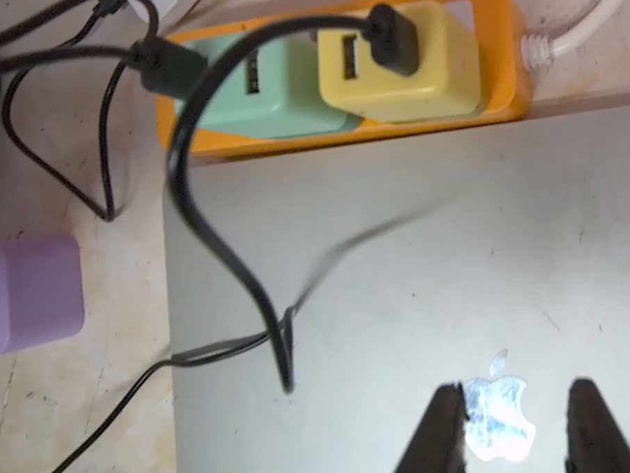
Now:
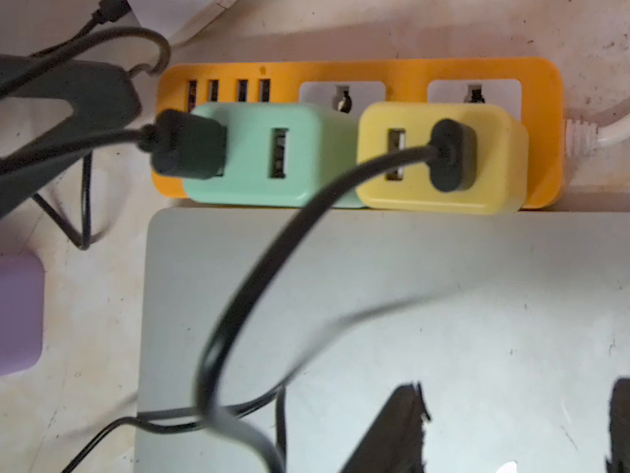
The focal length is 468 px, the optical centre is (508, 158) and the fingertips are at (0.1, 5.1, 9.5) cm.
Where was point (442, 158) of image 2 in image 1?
[375, 33]
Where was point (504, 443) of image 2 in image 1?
[493, 335]
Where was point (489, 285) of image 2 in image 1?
[467, 196]
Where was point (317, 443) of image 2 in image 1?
[329, 357]
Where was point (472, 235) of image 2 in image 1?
[446, 153]
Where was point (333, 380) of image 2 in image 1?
[339, 301]
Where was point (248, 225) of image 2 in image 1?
[246, 173]
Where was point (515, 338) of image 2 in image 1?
[494, 240]
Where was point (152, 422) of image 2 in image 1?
[185, 360]
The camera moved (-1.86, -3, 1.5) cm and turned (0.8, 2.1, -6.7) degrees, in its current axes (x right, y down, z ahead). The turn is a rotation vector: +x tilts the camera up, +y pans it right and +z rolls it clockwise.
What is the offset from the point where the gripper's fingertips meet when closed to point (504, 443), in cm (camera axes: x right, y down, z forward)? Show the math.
In image 1: (493, 335)
Lens distortion: small
Without the rotation = (493, 335) rotated by (-0.8, -2.1, 6.7) degrees = (455, 339)
Disparity in y = 339 - 443 = -104 px
Pixels from centre = 339 - 158 = 181 px
Depth = (focal length * move down - pixels from centre * move ahead) / disparity = (468 * (-3) - 181 * 1.5) / (-104) = (-1404 - 271.5) / (-104) = -1675.5 / (-104) = 16.1 cm
Right of the camera ≈ -0.2 cm
Down from the camera ≈ 9.2 cm
From the fingertips = (right, down, depth) - fingertips = (-0.2, 9.2, 16.1) - (0.1, 5.1, 9.5) = (-0.3, 4.1, 6.6) cm
Would closing now pinch that exact spot? no
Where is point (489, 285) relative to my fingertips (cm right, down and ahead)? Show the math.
In image 1: (467, 196)
Lens distortion: small
Without the rotation = (467, 196) rotated by (-0.8, -2.1, 6.7) degrees = (445, 197)
Disparity in y = 197 - 285 = -88 px
Pixels from centre = 197 - 158 = 39 px
Depth = (focal length * move down - pixels from centre * move ahead) / disparity = (468 * (-3) - 39 * 1.5) / (-88) = (-1404 - 58.5) / (-88) = -1462.5 / (-88) = 16.6 cm
Right of the camera ≈ -0.7 cm
Down from the camera ≈ 4.2 cm
From the fingertips = (right, down, depth) - fingertips = (-0.7, 4.2, 16.6) - (0.1, 5.1, 9.5) = (-0.8, -0.9, 7.1) cm
Would closing now pinch that exact spot? no
